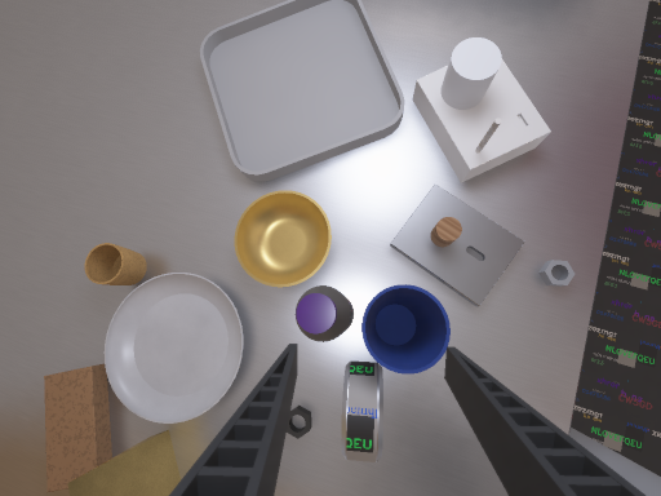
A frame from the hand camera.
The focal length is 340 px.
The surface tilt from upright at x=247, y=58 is 90 degrees.
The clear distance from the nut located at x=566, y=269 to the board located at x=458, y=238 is 3.2 centimeters.
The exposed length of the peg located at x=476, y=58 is 4.9 centimeters.
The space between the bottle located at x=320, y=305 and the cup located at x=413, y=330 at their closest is 1.1 centimeters.
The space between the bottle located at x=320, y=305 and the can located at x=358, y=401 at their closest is 2.6 centimeters.
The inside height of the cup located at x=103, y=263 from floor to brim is 3.9 centimeters.
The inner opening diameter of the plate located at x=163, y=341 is 15.8 centimeters.
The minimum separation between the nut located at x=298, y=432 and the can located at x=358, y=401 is 3.7 centimeters.
